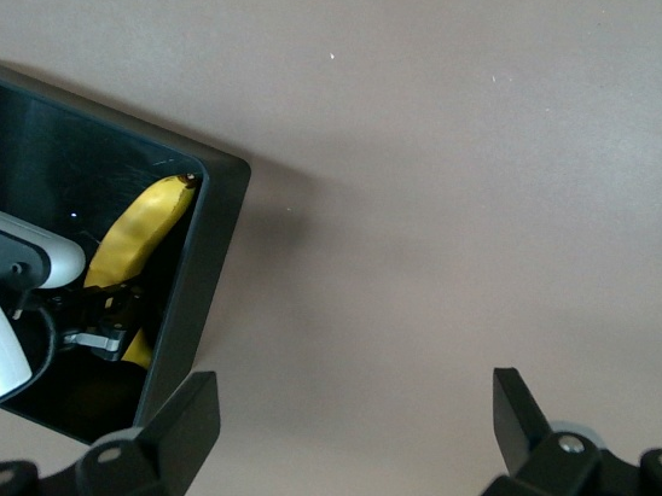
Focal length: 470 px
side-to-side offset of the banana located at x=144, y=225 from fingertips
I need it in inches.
left: 7.0 inches

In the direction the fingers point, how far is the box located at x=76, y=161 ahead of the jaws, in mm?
~276 millimeters

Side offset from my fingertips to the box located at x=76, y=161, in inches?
left: 10.7 inches

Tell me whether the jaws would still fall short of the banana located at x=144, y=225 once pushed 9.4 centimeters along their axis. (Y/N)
Y

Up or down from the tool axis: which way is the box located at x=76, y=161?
up

